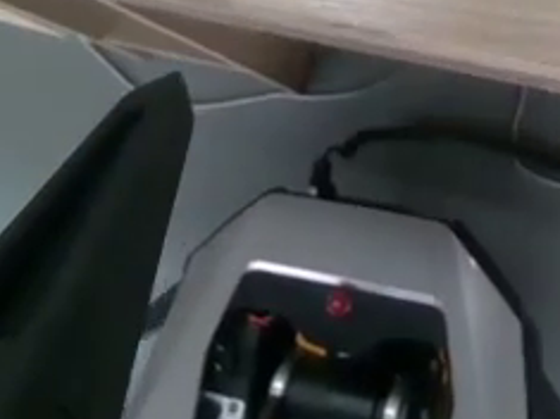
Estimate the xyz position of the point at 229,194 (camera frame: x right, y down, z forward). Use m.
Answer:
(-0.069, -0.025, 1.189)

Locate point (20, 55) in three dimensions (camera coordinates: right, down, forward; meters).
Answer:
(-0.420, -0.258, 1.368)

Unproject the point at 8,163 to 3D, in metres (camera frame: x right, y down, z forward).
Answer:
(-0.428, -0.080, 1.357)

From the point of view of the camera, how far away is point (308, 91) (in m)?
1.141

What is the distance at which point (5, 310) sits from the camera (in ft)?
0.302

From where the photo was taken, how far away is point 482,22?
37.2 centimetres

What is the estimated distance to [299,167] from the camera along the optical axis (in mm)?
1141

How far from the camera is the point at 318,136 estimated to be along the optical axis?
3.709 ft

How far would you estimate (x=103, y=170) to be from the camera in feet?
0.356

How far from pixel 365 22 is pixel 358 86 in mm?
722

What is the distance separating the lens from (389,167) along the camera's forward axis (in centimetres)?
109.7

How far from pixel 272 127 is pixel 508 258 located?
39.2 centimetres

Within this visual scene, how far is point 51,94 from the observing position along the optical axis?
1.337 metres

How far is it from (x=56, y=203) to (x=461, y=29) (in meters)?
0.311

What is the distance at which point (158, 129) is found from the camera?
11.8cm
